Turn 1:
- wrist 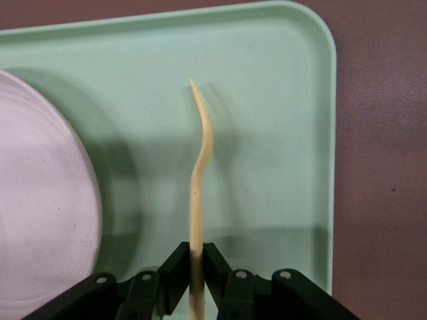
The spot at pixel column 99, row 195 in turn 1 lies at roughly 177 mm from the camera.
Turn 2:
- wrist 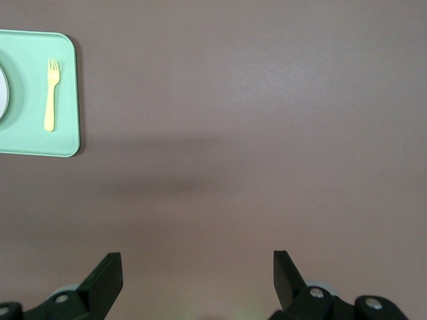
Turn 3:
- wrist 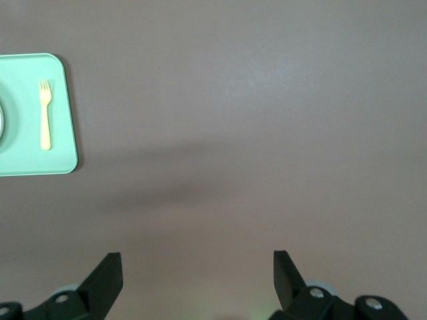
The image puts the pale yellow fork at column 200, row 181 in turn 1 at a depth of 160 mm.
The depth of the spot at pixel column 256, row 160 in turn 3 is 591 mm.
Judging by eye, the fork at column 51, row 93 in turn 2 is 568 mm from the camera.
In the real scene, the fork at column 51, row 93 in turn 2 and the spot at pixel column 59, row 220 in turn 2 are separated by 308 mm, point to point.
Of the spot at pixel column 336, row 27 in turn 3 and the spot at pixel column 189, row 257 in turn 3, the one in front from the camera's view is the spot at pixel column 336, row 27 in turn 3.
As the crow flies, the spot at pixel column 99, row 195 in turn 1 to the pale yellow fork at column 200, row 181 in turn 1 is 74 mm.
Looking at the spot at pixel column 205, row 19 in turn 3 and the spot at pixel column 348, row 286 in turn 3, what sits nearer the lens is the spot at pixel column 205, row 19 in turn 3.
